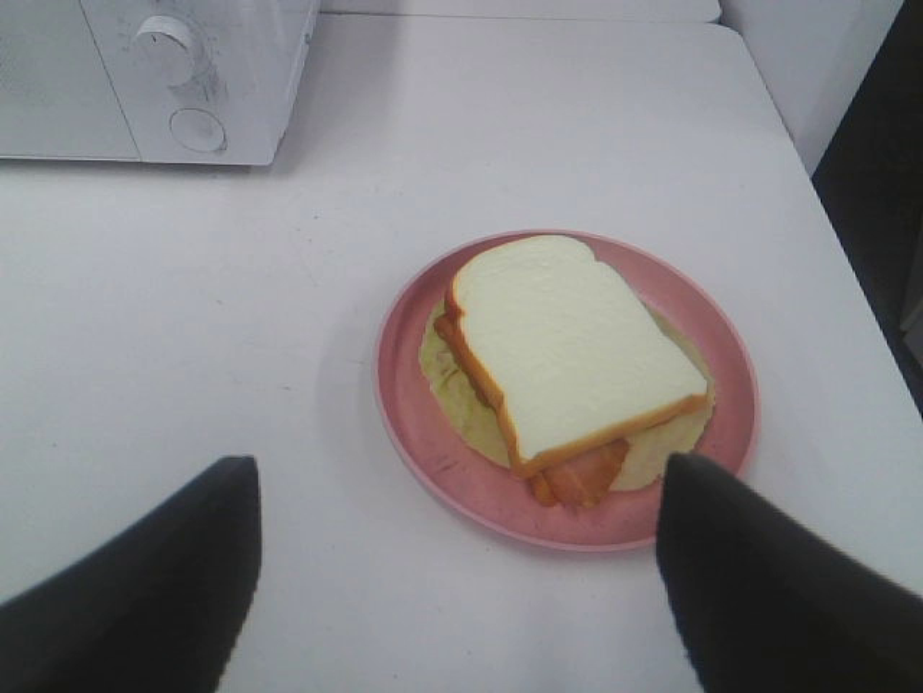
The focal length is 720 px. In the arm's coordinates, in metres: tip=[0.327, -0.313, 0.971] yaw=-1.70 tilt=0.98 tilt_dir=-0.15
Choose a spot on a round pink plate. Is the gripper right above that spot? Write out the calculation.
Round pink plate: pixel (433, 442)
Where the gripper would land: below the picture
Gap right in the picture ≈ -0.002 m
Gap up in the picture ≈ 0.128 m
Picture right, in the arm's axes = (cos(yaw), sin(yaw)) = (cos(-1.70), sin(-1.70)) = (-0.129, -0.992)
Picture up, in the arm's axes = (-sin(yaw), cos(yaw)) = (0.992, -0.129)
Move = gap right × picture right + gap up × picture up = -0.002 × (-0.129, -0.992) + 0.128 × (0.992, -0.129) = (0.127, -0.015) m
Target = tip + move = (0.327, -0.313) + (0.127, -0.015) = (0.454, -0.328) m
Distance to move = √(0.127² + (-0.015)²) = 0.128 m
Lined up (within 0.02 m)? 0.128 ≥ 0.02, so no
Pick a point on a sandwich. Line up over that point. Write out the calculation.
Sandwich: pixel (564, 347)
Where the gripper would land: below the picture
Gap right in the picture ≈ 0.065 m
Gap up in the picture ≈ 0.160 m
Picture right, in the arm's axes = (cos(yaw), sin(yaw)) = (cos(-1.70), sin(-1.70)) = (-0.129, -0.992)
Picture up, in the arm's axes = (-sin(yaw), cos(yaw)) = (0.992, -0.129)
Move = gap right × picture right + gap up × picture up = 0.065 × (-0.129, -0.992) + 0.160 × (0.992, -0.129) = (0.150, -0.085) m
Target = tip + move = (0.327, -0.313) + (0.150, -0.085) = (0.477, -0.398) m
Distance to move = √(0.150² + (-0.085)²) = 0.172 m
Lined up to begin with (within 0.02 m)? 0.172 ≥ 0.02, so no
